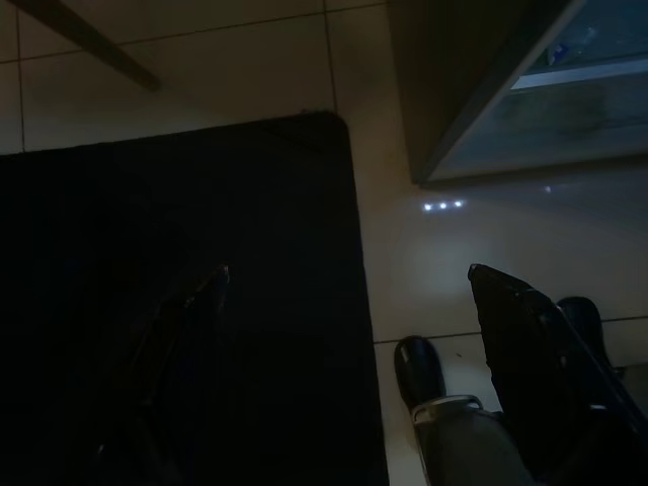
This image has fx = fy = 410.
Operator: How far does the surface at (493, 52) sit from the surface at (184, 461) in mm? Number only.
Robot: 264
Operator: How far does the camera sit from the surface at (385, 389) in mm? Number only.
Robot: 622
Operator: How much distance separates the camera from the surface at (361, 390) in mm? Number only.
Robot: 622
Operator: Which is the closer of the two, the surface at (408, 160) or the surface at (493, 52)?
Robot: surface at (493, 52)
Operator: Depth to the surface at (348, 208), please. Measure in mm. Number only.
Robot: 651
